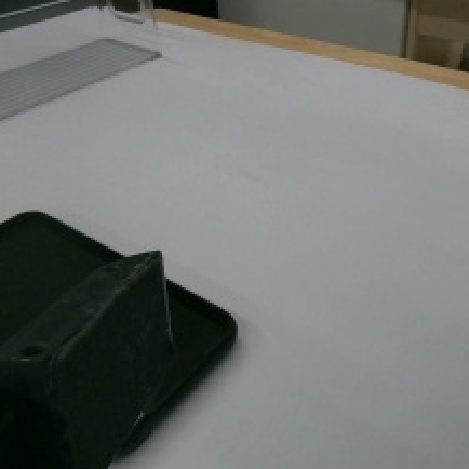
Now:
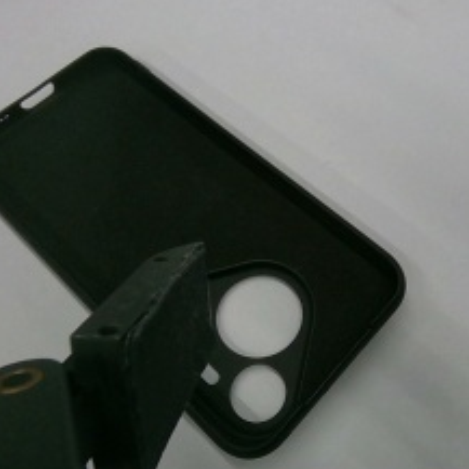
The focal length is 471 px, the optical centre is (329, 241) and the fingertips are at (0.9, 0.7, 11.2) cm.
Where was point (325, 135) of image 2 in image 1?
[191, 251]
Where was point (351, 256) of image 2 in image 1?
[199, 320]
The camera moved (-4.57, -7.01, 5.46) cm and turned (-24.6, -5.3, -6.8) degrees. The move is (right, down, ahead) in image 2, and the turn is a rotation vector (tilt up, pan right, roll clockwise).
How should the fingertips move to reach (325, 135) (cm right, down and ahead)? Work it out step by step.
Match in image 1: (191, 251)
Lens distortion: small
Without the rotation = (191, 251) rotated by (24.6, 5.3, 6.8) degrees = (239, 24)
Parallax in y = 24 − 135 = -111 px
Pixels from centre = 24 − 241 = -217 px
Depth = (focal length × move down − pixels from centre × move ahead) ÷ parallax = (471 × (-7.01) − (-217) × 5.46) ÷ (-111) = (-3301.71 − (-1184.82)) ÷ (-111) = -2116.89 ÷ (-111) = 19.1 cm
Right of the camera = (x − centre x) × depth ÷ focal length = (325 − 329) × 19.1 ÷ 471 = -0.2 cm
Down from the camera = (y − centre y) × depth ÷ focal length = (135 − 241) × 19.1 ÷ 471 = -4.3 cm
From the fingertips = (right, down, depth) − fingertips = (-0.2, -4.3, 19.1) − (0.9, 0.7, 11.2) = (-1.1, -5.0, 7.9) cm
If I closed now, would that point be between the fingertips? no
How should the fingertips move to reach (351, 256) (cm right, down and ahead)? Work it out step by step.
Match in image 1: (199, 320)
Lens distortion: small
Without the rotation = (199, 320) rotated by (24.6, 5.3, 6.8) degrees = (246, 101)
Parallax in y = 101 − 256 = -155 px
Pixels from centre = 101 − 241 = -140 px
Depth = (focal length × move down − pixels from centre × move ahead) ÷ parallax = (471 × (-7.01) − (-140) × 5.46) ÷ (-155) = (-3301.71 − (-764.4)) ÷ (-155) = -2537.31 ÷ (-155) = 16.4 cm
Right of the camera = (x − centre x) × depth ÷ focal length = (351 − 329) × 16.4 ÷ 471 = 0.8 cm
Down from the camera = (y − centre y) × depth ÷ focal length = (256 − 241) × 16.4 ÷ 471 = 0.5 cm
From the fingertips = (right, down, depth) − fingertips = (0.8, 0.5, 16.4) − (0.9, 0.7, 11.2) = (-0.1, -0.2, 5.2) cm
If I closed now, would that point be between the fingertips? no
